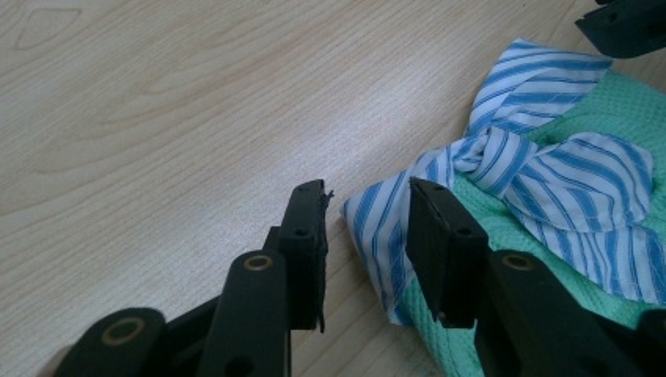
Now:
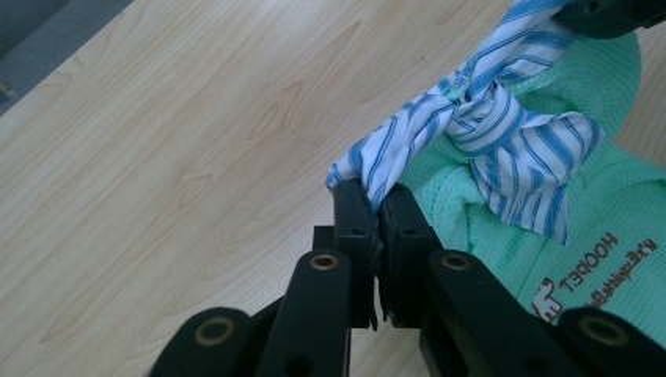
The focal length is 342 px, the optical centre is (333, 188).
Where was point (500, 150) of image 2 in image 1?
moved
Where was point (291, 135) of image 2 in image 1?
out of view
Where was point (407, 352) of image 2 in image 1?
[350, 317]
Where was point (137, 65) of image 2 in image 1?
out of view
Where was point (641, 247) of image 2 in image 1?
out of view
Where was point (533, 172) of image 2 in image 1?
moved
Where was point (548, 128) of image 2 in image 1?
moved
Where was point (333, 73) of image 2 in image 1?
out of view
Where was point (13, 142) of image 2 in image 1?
out of view
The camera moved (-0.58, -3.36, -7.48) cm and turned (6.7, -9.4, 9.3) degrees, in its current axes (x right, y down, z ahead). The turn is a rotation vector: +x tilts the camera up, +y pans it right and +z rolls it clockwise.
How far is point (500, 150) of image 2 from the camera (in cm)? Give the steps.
Same point in image 1: it moved, so can't triangulate
Estimated depth: about 10.5 cm
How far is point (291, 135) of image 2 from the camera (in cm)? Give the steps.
Same point in image 1: out of view, so can't triangulate
Estimated depth: about 25.2 cm
